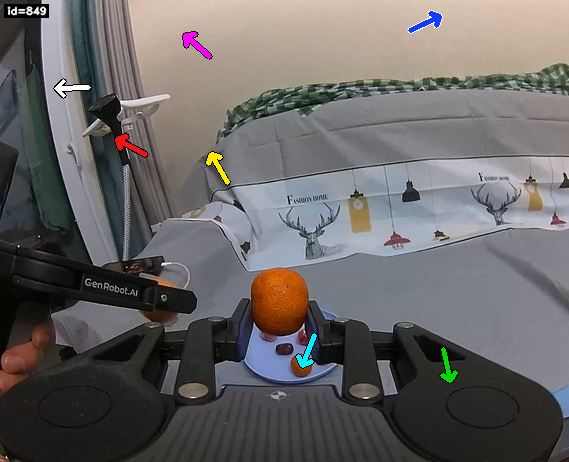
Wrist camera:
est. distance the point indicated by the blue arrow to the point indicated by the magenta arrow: 101.2 centimeters
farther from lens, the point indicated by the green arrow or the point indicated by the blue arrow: The point indicated by the blue arrow
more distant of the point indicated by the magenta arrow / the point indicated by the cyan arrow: The point indicated by the magenta arrow
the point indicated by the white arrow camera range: 84.2 centimeters
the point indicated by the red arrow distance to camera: 85.2 centimeters
